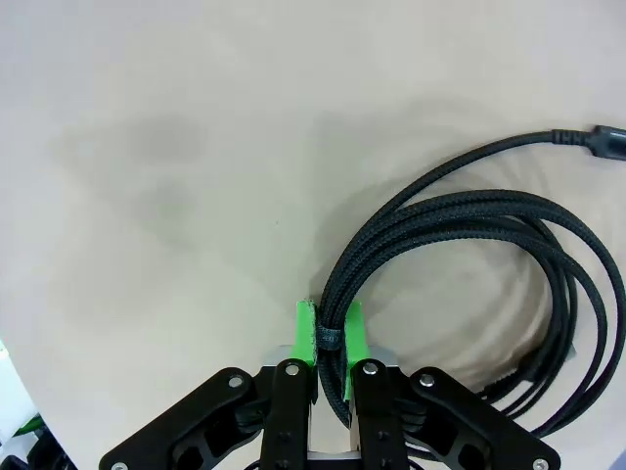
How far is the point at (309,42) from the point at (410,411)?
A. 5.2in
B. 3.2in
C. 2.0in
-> A
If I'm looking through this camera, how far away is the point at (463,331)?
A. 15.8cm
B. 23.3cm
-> A
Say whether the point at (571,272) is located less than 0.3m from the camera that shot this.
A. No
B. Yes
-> B
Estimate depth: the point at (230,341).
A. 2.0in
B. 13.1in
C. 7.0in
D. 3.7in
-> C
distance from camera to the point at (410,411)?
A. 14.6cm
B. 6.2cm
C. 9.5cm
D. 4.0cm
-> C
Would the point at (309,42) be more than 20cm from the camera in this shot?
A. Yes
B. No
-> B
